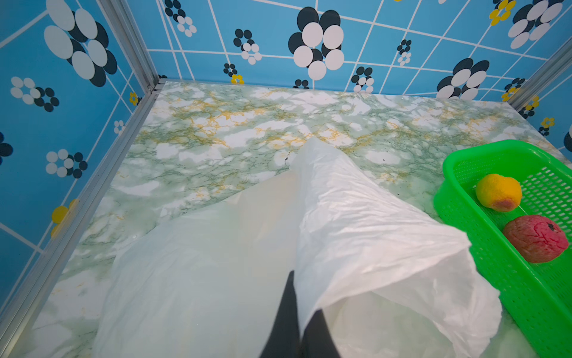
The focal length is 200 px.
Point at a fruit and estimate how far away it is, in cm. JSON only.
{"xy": [499, 191], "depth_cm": 37.5}
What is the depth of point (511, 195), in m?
0.369
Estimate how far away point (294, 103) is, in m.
0.551
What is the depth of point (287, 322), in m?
0.065
